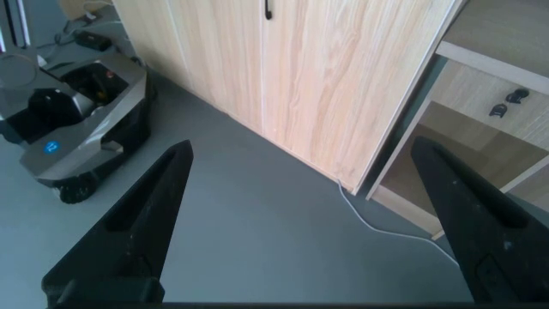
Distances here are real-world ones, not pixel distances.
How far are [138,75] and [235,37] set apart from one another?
0.472 metres

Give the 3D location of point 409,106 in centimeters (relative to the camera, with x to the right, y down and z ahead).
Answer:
(35.8, -14.2, 74.5)

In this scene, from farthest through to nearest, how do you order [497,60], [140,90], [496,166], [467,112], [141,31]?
[141,31], [140,90], [496,166], [467,112], [497,60]

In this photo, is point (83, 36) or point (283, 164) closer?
point (283, 164)

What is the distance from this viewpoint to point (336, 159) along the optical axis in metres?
0.975

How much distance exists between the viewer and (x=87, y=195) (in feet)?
3.365

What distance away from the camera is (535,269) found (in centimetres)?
7.1

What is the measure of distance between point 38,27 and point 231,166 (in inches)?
57.28

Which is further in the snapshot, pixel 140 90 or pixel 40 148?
pixel 140 90

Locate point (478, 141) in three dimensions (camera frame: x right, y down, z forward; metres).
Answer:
(0.691, -0.064, 0.955)

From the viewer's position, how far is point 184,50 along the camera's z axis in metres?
1.092

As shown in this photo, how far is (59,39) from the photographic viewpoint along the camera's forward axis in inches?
60.56

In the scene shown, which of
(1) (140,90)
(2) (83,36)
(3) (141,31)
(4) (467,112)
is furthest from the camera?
(2) (83,36)

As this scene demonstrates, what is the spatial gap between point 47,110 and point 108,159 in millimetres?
350

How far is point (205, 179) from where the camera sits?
1111 millimetres

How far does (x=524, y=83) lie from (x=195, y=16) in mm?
886

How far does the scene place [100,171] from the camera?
1.046 m

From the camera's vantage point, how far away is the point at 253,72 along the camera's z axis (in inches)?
36.77

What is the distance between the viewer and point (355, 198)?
43.37 inches

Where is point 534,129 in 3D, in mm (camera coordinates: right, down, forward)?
(530, -63, 575)

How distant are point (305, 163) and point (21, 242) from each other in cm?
101.7

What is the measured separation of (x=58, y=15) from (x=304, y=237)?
190.6cm

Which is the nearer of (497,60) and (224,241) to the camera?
(497,60)
